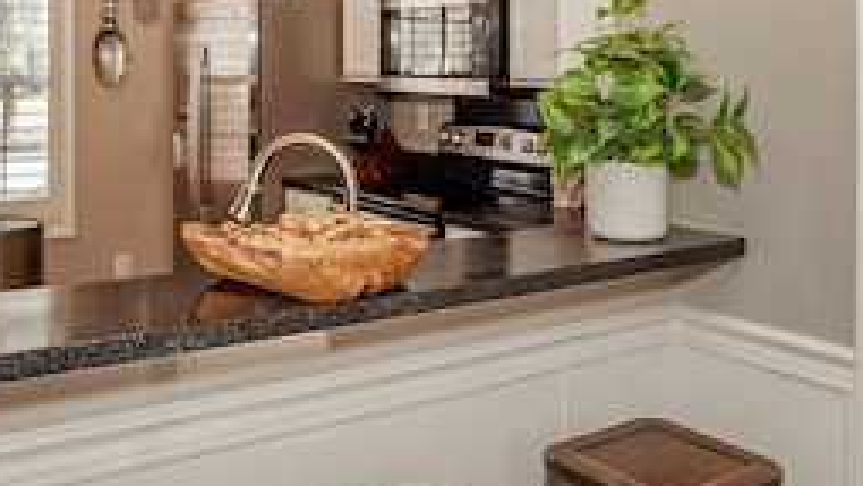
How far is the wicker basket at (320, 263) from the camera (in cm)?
165.1
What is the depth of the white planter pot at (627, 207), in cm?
212.5
